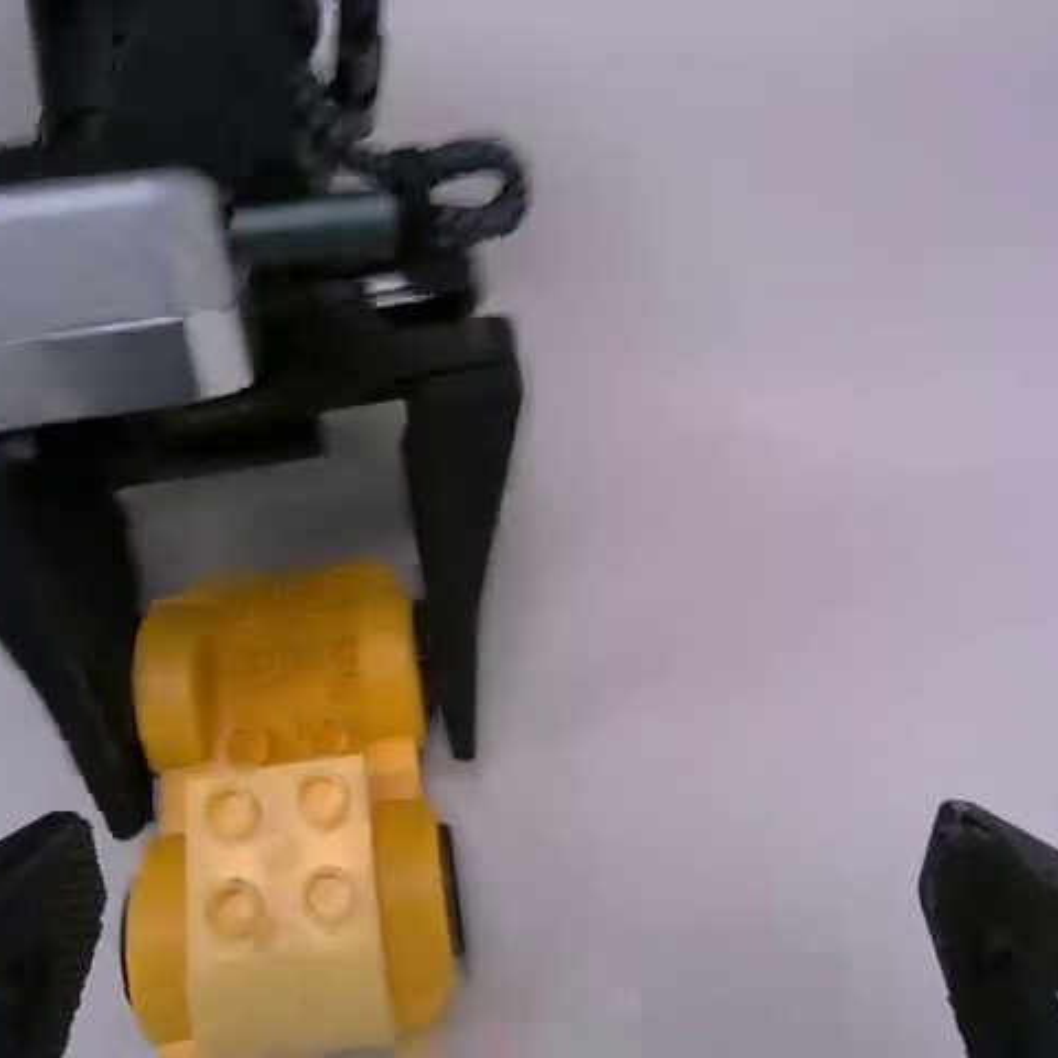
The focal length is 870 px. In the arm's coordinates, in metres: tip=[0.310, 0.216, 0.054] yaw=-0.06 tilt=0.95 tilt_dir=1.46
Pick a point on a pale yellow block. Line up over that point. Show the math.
Pale yellow block: at (287, 964)
Going straight down, the gripper lands at: (481, 926)
Gap right in the picture ≈ -0.033 m
Gap up in the picture ≈ -0.009 m
Picture right, in the arm's axes = (cos(yaw), sin(yaw)) = (cos(-0.06), sin(-0.06)) = (0.998, -0.060)
Picture up, in the arm's axes = (-sin(yaw), cos(yaw)) = (0.060, 0.998)
Move = gap right · picture right + gap up · picture up = -0.033 · (0.998, -0.060) + (-0.009) · (0.060, 0.998) = (-0.033, -0.007) m
New position = tip + move = (0.310, 0.216) + (-0.033, -0.007) = (0.277, 0.209) m
Distance to move = √((-0.033)² + (-0.007)²) = 0.034 m
Lined up before the move (within 0.02 m)? 0.034 ≥ 0.02, so no
